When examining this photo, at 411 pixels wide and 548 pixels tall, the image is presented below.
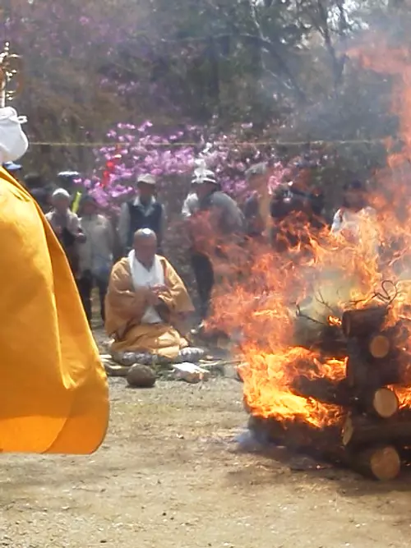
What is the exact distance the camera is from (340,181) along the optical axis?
996 cm

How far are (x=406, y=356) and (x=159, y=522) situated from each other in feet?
4.68

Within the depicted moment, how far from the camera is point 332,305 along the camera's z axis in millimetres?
4797

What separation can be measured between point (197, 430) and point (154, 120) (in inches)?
264

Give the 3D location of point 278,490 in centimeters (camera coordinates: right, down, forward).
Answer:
(32, 95, 410)

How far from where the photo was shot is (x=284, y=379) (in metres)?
4.88

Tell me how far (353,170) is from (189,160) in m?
2.04

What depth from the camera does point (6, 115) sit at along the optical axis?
2016 mm

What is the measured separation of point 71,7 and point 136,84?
1.17m

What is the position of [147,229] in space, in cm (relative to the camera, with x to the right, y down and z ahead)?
(-46, -36, 753)

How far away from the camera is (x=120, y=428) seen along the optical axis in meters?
5.25

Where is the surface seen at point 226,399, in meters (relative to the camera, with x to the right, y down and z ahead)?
(0.13, 0.80, 5.98)

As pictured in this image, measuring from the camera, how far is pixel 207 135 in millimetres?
11156

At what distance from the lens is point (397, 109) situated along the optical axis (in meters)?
9.57

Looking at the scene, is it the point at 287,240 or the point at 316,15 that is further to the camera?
the point at 316,15

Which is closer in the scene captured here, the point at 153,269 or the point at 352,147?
the point at 153,269

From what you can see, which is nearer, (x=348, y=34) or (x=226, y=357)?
(x=226, y=357)

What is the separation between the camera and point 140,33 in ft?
37.2

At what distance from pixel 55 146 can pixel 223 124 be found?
202 centimetres

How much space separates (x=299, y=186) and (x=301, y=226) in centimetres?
154

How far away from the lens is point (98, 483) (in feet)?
13.8

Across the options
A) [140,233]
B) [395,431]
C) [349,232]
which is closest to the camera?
[395,431]

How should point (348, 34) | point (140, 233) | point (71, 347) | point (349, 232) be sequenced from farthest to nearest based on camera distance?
point (348, 34) → point (140, 233) → point (349, 232) → point (71, 347)
